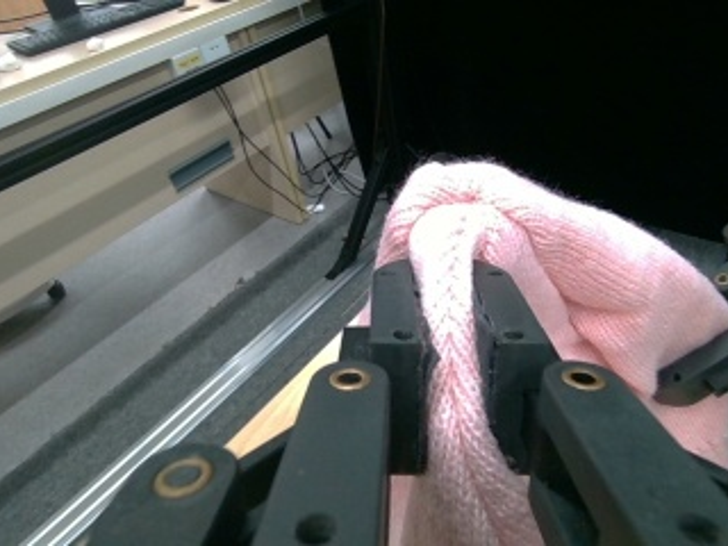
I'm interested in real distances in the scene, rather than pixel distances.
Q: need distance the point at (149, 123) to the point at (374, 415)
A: 1.388 m
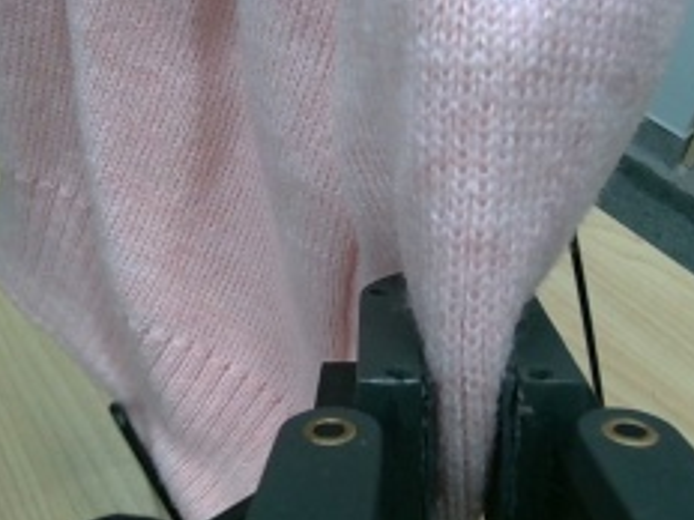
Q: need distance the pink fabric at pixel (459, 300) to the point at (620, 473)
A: 0.028 m
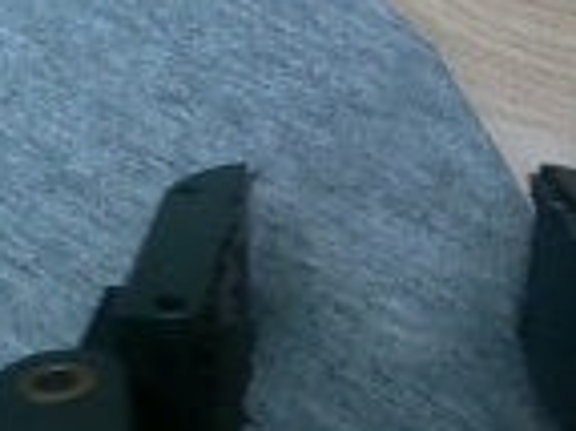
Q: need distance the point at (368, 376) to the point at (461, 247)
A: 0.020 m
